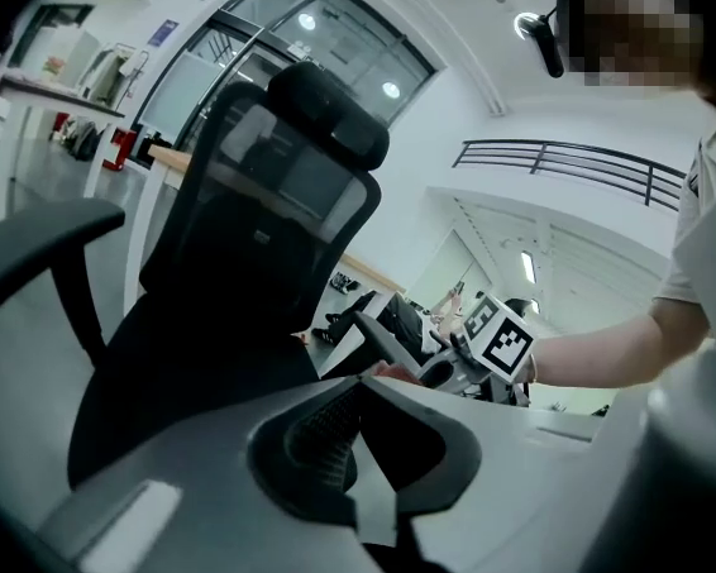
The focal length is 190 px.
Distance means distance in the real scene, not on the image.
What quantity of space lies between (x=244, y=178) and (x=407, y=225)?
10.983 ft

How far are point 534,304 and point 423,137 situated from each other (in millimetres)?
5222

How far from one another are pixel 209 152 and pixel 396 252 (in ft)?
11.26

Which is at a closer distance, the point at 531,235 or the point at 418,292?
the point at 531,235

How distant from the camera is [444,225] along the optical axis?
369.3 centimetres

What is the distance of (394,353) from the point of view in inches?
15.50

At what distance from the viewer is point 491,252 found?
437.2cm

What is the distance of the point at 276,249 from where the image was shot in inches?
17.91

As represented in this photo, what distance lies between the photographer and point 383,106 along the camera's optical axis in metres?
2.49

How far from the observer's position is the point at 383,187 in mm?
2889

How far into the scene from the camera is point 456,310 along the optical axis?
1331 millimetres

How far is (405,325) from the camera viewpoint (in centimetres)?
128.3

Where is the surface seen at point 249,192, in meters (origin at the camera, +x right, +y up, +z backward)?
(-0.247, 0.214, -0.377)

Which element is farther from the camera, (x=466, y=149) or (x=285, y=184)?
(x=466, y=149)

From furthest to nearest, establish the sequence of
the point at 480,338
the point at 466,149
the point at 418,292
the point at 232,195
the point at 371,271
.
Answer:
the point at 418,292 > the point at 466,149 > the point at 371,271 > the point at 232,195 > the point at 480,338

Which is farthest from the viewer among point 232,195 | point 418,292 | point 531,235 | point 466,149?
point 418,292

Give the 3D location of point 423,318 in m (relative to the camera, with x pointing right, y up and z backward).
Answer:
(0.462, -0.225, -1.309)

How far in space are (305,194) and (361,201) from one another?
17.3 cm

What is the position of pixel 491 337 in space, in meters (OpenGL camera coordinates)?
(0.145, -0.056, -0.180)

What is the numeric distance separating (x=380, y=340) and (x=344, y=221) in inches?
13.61

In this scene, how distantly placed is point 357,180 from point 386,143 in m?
0.13

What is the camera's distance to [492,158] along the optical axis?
2380mm

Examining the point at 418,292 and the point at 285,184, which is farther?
the point at 418,292
